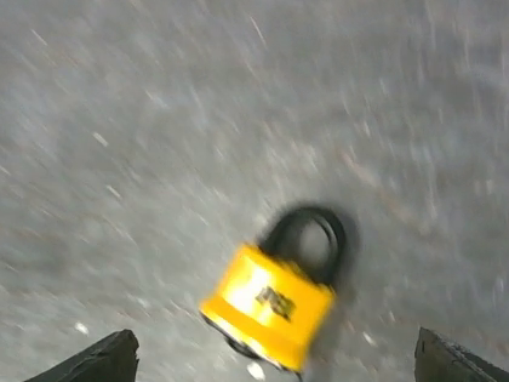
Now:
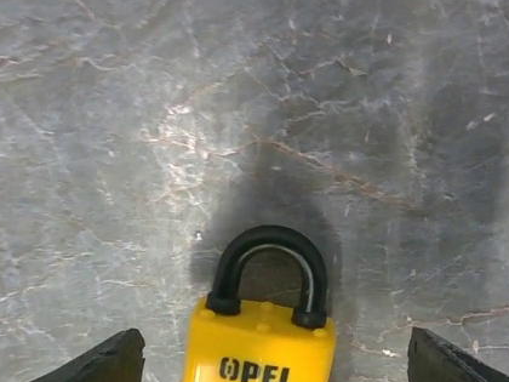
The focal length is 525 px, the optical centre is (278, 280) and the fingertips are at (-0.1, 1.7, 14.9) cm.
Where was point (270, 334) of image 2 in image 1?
[291, 274]
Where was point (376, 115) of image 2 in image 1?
[416, 158]
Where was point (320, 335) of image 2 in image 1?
[324, 289]
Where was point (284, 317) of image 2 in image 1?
[304, 270]
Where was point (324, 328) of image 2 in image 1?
[328, 287]
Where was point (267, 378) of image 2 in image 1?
[276, 304]
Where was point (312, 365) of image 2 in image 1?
[311, 308]
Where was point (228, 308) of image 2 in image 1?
[269, 249]
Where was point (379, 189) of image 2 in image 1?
[401, 210]
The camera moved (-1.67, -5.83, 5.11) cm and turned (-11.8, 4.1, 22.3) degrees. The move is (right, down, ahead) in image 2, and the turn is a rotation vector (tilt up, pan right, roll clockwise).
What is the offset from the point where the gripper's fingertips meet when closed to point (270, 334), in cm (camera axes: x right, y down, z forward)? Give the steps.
Same point in image 1: (291, 274)
Lens distortion: small
With the camera's turn undone = (291, 274) rotated by (11.8, -4.1, -22.3) degrees = (230, 169)
Shift in y = 169 - 334 = -165 px
Pixels from centre = 169 - 280 = -111 px
Depth = (focal length * move down - pixels from centre * move ahead) / shift = (525 * (-5.83) - (-111) * 5.11) / (-165) = (-3060.75 - (-567.21)) / (-165) = -2493.54 / (-165) = 15.1 cm
Right of the camera = (x - centre x) * depth / focal length = (270 - 278) * 15.1 / 525 = -0.2 cm
Down from the camera = (y - centre y) * depth / focal length = (334 - 280) * 15.1 / 525 = 1.6 cm
From the fingertips = (right, down, depth) - fingertips = (-0.2, 1.6, 15.1) - (-0.1, 1.7, 14.9) = (-0.1, -0.1, 0.2) cm
If I closed now, would that point be between the fingertips? yes
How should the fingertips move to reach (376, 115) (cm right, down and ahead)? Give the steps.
Same point in image 1: (416, 158)
Lens distortion: small
With the camera's turn undone = (416, 158) rotated by (11.8, -4.1, -22.3) degrees = (305, 1)
Shift in y = 1 - 115 = -114 px
Pixels from centre = 1 - 280 = -279 px
Depth = (focal length * move down - pixels from centre * move ahead) / shift = (525 * (-5.83) - (-279) * 5.11) / (-114) = (-3060.75 - (-1425.69)) / (-114) = -1635.06 / (-114) = 14.3 cm
Right of the camera = (x - centre x) * depth / focal length = (376 - 278) * 14.3 / 525 = 2.7 cm
Down from the camera = (y - centre y) * depth / focal length = (115 - 280) * 14.3 / 525 = -4.5 cm
From the fingertips = (right, down, depth) - fingertips = (2.7, -4.5, 14.3) - (-0.1, 1.7, 14.9) = (2.8, -6.2, -0.6) cm
If I closed now, would that point be between the fingertips? no
